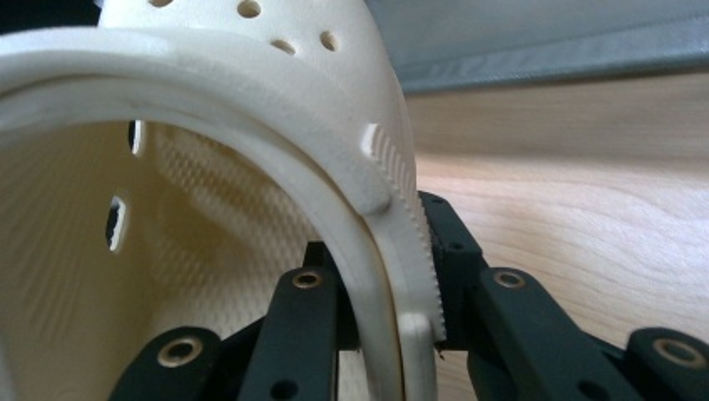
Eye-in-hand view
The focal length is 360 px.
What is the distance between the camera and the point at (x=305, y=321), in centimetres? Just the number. 6.2
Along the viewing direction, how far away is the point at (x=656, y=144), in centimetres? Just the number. 17.4
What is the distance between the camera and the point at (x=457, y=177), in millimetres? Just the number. 242
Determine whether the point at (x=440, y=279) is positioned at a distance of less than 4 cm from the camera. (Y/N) N
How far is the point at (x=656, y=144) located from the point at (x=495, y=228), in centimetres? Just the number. 8.5
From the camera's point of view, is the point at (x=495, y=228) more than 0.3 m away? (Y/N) N
